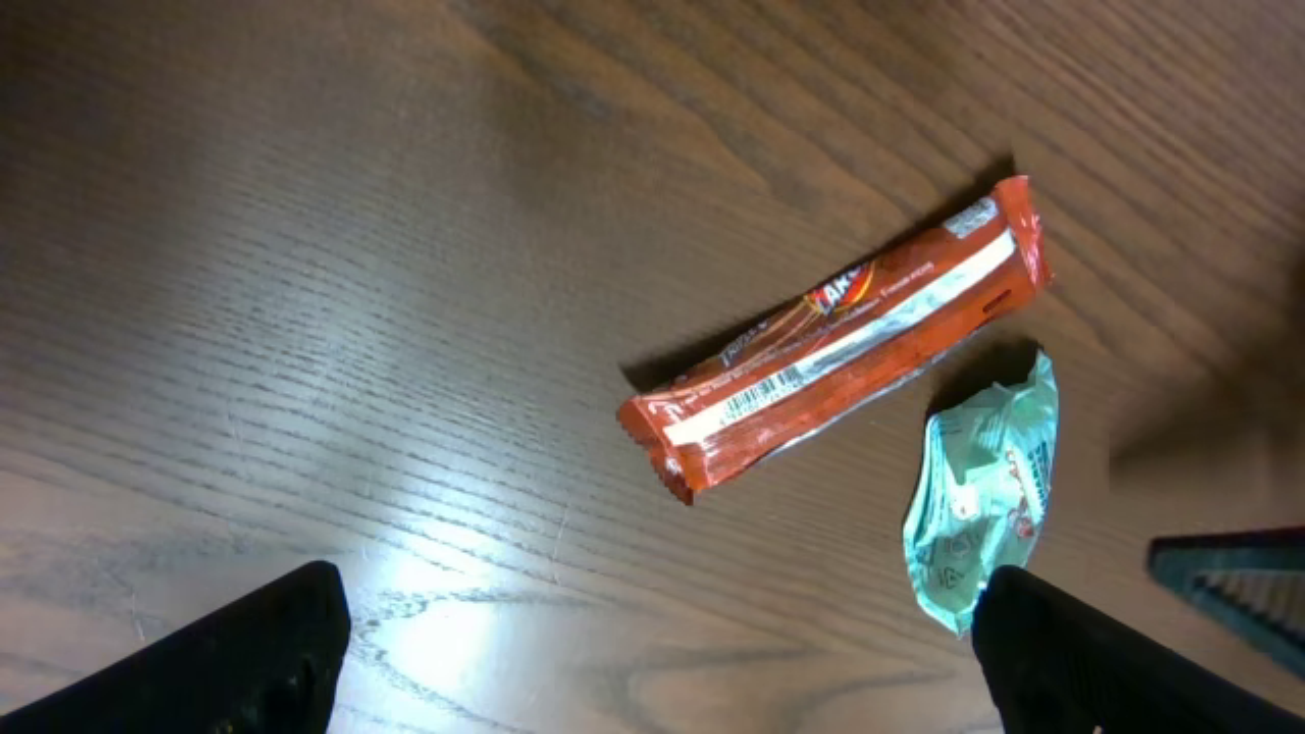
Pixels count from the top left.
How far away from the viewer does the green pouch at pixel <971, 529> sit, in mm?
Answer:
roughly 280 mm
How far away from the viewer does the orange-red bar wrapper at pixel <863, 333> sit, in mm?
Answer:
roughly 244 mm
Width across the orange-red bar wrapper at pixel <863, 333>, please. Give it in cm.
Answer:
roughly 4.6 cm
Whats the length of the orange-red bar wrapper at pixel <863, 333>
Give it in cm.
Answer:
roughly 17.1 cm
